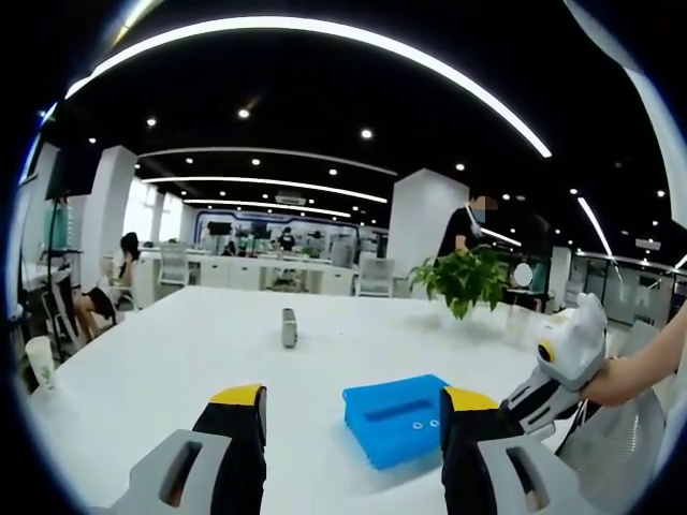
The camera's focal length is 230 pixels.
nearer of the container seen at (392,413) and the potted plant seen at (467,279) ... the container
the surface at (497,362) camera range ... 0.51 m
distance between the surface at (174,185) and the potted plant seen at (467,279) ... 6.93 m
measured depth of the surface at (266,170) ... 4.34 m
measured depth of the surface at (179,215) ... 5.20 m
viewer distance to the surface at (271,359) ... 0.43 m
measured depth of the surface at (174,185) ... 4.28 m
